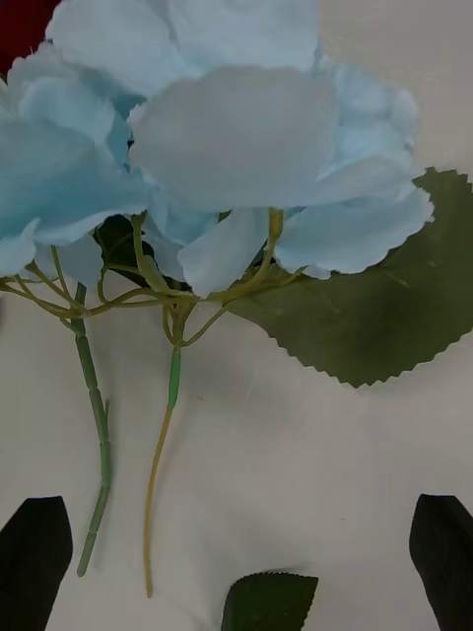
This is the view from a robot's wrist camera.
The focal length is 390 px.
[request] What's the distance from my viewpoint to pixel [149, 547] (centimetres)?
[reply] 22.5 centimetres
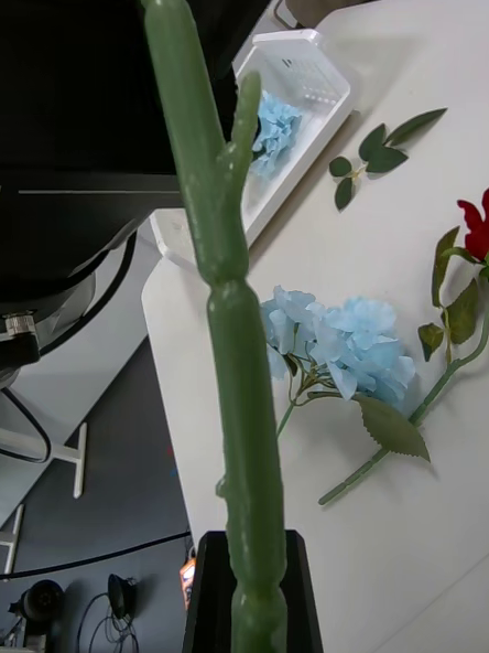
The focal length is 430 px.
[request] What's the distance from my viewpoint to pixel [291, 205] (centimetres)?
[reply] 66.1 centimetres
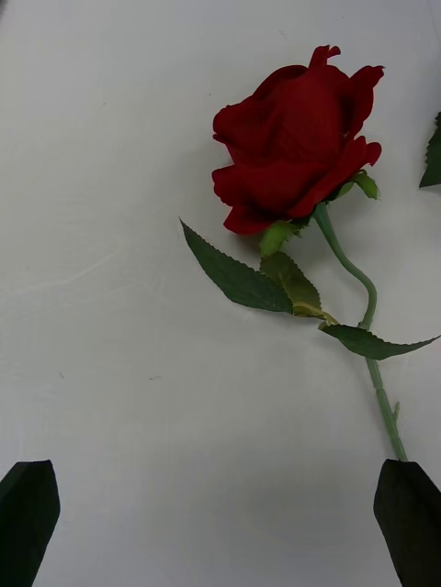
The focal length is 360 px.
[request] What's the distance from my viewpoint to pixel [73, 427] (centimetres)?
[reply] 21.0 centimetres
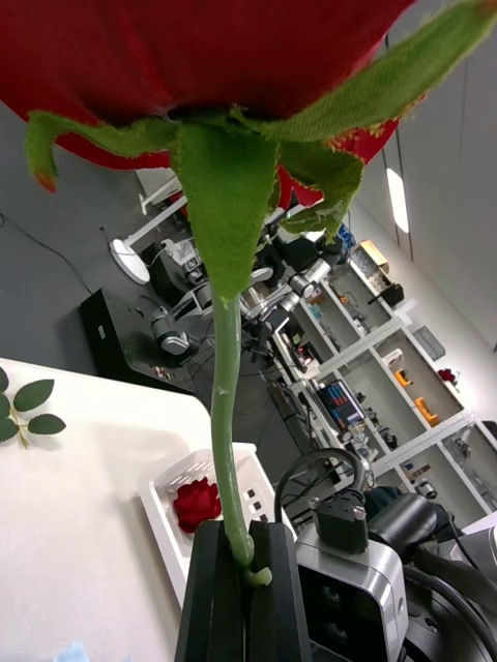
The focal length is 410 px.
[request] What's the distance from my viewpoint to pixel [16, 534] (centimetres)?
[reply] 40.9 centimetres
